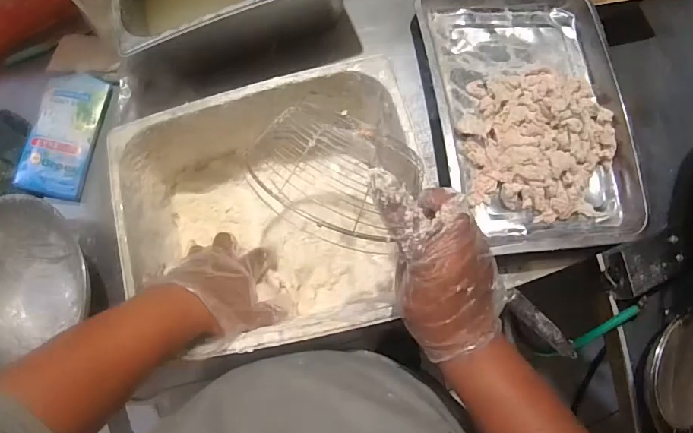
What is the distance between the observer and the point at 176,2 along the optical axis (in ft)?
1.963

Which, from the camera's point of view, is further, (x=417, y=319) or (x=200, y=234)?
(x=200, y=234)

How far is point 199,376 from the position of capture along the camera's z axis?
0.596 meters

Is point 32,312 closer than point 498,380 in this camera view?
No

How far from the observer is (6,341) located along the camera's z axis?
534 millimetres

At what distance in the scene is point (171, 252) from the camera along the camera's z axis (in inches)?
21.53

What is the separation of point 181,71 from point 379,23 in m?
0.302

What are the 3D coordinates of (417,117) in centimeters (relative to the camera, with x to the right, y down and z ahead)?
(9.8, -13.2, 61.9)

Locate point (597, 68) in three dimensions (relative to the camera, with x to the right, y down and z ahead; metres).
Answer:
(0.378, -0.216, 0.596)

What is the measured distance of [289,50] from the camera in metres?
0.633

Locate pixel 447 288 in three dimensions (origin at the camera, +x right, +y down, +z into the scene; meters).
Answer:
(0.082, 0.057, 0.366)

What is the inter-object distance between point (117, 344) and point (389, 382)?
244 millimetres

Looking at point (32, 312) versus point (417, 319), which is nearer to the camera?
point (417, 319)

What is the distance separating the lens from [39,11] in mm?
593

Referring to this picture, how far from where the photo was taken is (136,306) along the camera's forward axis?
367 mm

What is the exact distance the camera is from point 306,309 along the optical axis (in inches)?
21.23

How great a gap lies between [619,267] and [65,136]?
0.927 meters

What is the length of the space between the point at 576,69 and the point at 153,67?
626 mm

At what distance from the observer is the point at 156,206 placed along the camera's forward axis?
533mm

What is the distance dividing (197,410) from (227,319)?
0.098 meters

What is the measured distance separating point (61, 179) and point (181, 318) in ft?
1.200
